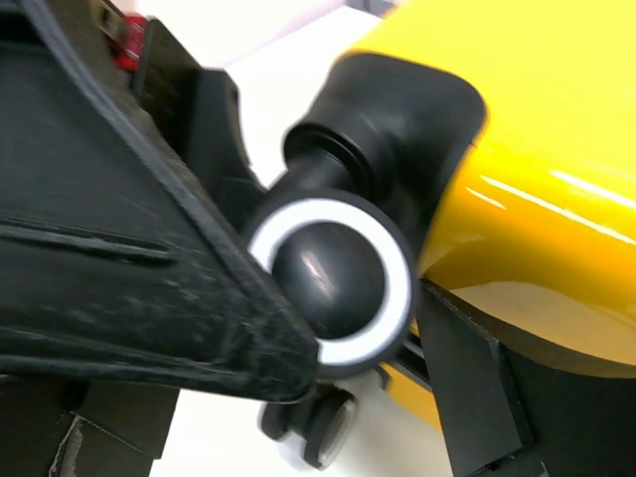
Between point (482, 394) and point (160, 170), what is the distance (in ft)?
0.279

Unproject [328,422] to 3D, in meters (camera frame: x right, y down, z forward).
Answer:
(0.005, 0.117, 0.252)

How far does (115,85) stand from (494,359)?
0.096 metres

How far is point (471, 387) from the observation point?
3.80 inches

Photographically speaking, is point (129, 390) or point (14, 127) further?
point (129, 390)

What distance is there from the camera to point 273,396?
0.238 feet

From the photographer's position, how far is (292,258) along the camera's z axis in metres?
0.099

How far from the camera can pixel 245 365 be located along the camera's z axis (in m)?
0.072

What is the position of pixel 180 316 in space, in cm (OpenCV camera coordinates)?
(-2.6, 1.4, 7.2)

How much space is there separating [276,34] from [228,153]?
24.17 inches

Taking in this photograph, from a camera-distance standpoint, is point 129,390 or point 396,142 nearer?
point 129,390

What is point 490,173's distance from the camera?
0.121m

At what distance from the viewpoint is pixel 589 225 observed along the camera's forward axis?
0.362ft

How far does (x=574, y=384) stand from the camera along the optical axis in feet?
0.189

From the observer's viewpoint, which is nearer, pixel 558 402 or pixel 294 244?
pixel 558 402

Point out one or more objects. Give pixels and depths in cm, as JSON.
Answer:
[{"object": "white-ringed wheel", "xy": [332, 282], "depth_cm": 9.6}, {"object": "shell", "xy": [536, 198], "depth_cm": 11.6}]

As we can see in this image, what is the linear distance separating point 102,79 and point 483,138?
0.106 metres

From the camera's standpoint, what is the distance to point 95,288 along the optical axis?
0.071m
